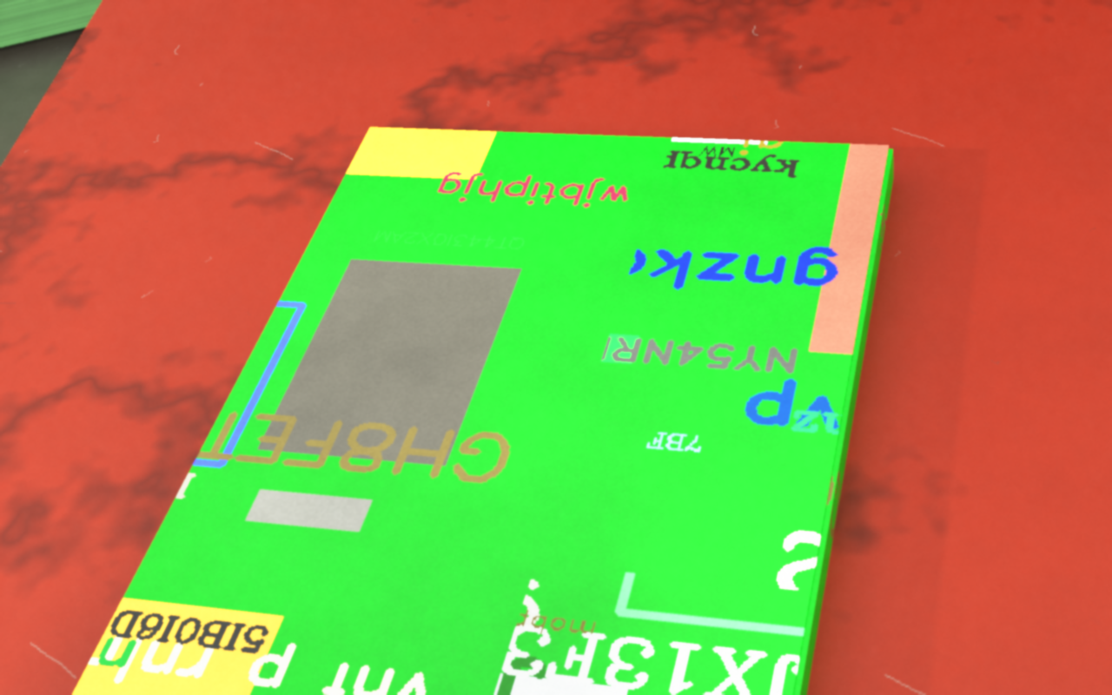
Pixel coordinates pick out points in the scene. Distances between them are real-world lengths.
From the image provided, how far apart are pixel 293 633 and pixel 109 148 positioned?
0.634ft

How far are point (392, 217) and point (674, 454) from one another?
106 mm

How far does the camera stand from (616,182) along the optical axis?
41.4 centimetres

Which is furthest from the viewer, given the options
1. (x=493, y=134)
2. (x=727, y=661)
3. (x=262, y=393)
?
(x=493, y=134)

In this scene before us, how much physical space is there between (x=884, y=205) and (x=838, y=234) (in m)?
0.017

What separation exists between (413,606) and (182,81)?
21.9 cm

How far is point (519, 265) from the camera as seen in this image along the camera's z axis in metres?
0.397

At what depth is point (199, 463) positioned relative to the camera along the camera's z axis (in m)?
0.363

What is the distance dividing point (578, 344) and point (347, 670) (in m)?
0.092

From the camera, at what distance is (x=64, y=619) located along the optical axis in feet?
1.145

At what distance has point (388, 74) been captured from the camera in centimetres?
48.0

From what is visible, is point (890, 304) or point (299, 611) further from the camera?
point (890, 304)

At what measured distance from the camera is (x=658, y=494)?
1.114 feet

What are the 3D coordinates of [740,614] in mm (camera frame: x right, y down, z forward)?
(33, 48, 315)

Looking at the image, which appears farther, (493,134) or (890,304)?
(493,134)

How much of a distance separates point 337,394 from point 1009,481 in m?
0.139

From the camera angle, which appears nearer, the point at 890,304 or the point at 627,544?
the point at 627,544

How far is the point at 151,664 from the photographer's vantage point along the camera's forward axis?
32.5 centimetres

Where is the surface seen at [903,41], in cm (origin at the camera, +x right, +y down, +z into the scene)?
(9.0, -8.0, 45.9)

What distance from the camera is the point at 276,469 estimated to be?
35.9 cm

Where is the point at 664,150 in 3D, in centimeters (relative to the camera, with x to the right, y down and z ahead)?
(2.6, -4.7, 42.1)

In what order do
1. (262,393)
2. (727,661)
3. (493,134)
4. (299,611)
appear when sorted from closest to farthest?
1. (727,661)
2. (299,611)
3. (262,393)
4. (493,134)

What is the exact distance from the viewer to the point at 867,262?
1.251ft
